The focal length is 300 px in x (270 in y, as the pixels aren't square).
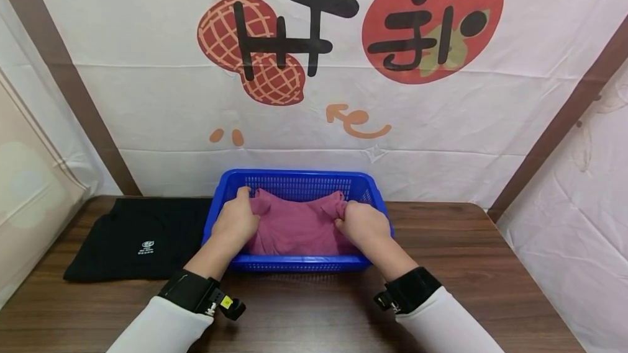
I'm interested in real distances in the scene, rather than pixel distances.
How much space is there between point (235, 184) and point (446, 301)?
1.533 ft

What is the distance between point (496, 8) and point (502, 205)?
22.26 inches

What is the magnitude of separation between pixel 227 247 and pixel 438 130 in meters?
0.513

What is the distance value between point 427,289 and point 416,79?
41.3 centimetres

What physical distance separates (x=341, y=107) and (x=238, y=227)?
33.1 cm

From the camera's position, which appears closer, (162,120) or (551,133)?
(162,120)

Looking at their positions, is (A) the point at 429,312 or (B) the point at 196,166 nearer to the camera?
(A) the point at 429,312

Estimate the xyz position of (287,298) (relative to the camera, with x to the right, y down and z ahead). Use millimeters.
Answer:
(-51, 254, 558)

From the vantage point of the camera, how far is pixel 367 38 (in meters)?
0.514

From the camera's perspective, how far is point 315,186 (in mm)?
731

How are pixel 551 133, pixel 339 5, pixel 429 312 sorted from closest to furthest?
1. pixel 429 312
2. pixel 339 5
3. pixel 551 133

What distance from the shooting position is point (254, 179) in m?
0.682

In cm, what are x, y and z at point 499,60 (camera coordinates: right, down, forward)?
(34.4, -23.9, 56.5)

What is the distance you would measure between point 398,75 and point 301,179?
0.325 m

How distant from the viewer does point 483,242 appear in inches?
28.39

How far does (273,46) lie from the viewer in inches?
19.83

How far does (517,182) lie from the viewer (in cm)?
77.2

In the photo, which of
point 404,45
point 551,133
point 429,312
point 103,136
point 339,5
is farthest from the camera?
point 551,133

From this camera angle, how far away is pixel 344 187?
73.2cm

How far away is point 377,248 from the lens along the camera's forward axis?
0.482m

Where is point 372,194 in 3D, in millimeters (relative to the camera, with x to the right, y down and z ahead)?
(130, 44, 668)

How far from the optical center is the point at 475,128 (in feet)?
2.166

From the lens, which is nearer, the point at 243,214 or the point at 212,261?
the point at 212,261
